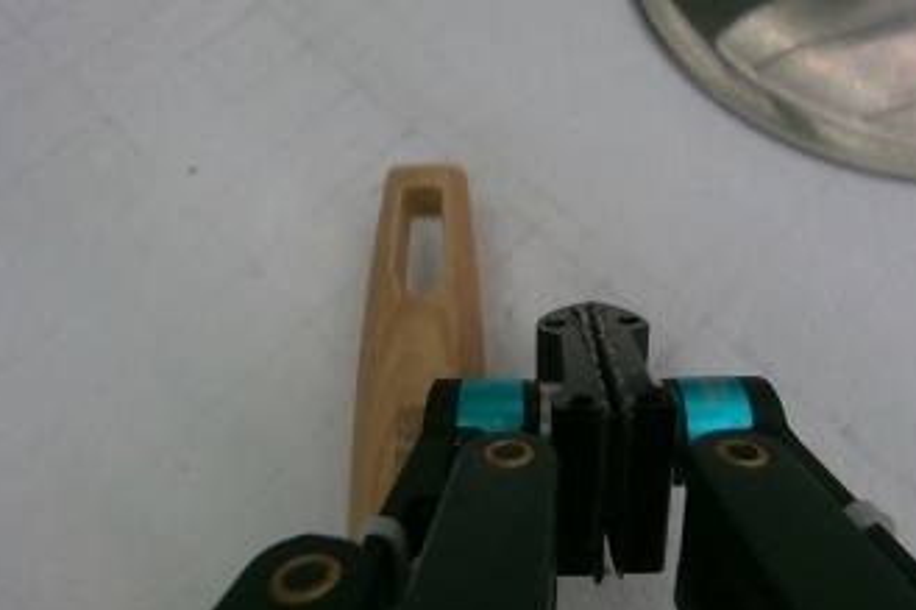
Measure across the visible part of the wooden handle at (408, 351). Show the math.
Actual span ≈ 2.0 cm
Opposite edges: (362, 348), (481, 356)
Apparent span = √((481 − 362)² + (356 − 348)²) = 119 px
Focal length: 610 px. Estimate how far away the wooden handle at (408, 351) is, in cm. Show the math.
Depth = focal length × actual span ÷ apparent span = 610 × 2.0 ÷ 119 = 10.3 cm
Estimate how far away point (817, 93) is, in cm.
13.6
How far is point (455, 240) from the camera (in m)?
0.102
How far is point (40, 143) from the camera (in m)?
0.143
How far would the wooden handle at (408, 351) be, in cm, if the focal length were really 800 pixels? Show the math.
Depth = focal length × actual span ÷ apparent span = 800 × 2.0 ÷ 119 = 13.4 cm
